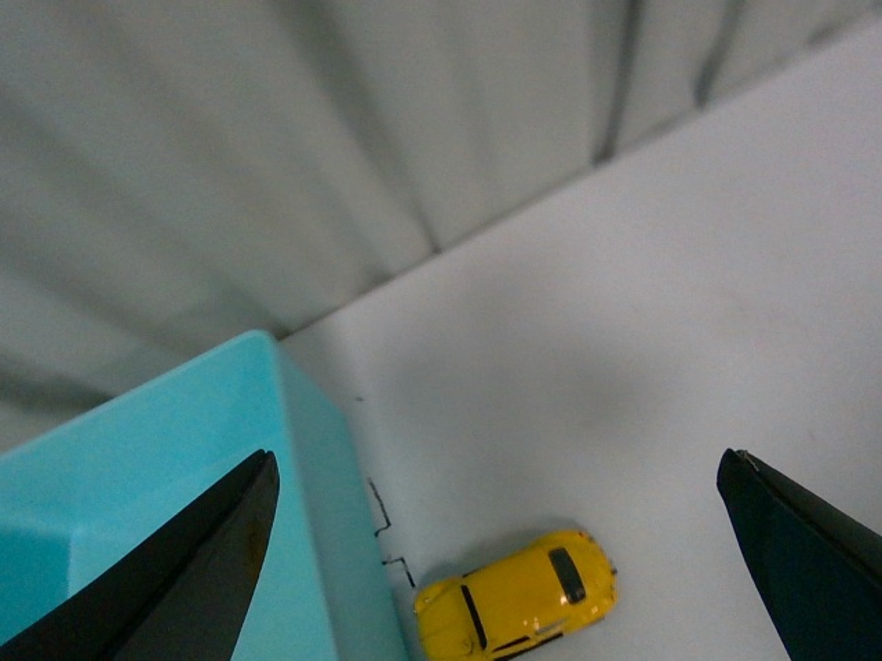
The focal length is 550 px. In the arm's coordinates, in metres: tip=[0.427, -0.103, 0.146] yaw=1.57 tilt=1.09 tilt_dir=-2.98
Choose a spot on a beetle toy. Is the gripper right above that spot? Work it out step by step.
Beetle toy: pixel (516, 595)
Where the gripper would land: (574, 585)
Error right in the picture ~ -0.027 m
Error up in the picture ~ -0.005 m
Picture right, in the arm's axes = (cos(yaw), sin(yaw)) = (cos(1.57), sin(1.57)) = (0.001, 1.000)
Picture up, in the arm's axes = (-sin(yaw), cos(yaw)) = (-1.000, 0.001)
Move = error right * picture right + error up * picture up = -0.027 * (0.001, 1.000) + (-0.005) * (-1.000, 0.001) = (0.005, -0.027) m
Target = tip + move = (0.427, -0.103) + (0.005, -0.027) = (0.432, -0.130) m
Distance to move = sqrt(0.005**2 + (-0.027)**2) = 0.027 m
Lined up (within 0.02 m)? 0.027 >= 0.02, so no
